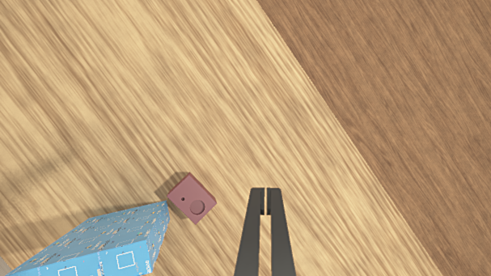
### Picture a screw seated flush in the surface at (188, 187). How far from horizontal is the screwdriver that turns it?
90 deg.

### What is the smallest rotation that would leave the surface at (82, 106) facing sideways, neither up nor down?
90 deg.

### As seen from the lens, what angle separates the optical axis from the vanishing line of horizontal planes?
80 deg.

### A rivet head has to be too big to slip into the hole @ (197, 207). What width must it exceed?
2 cm.

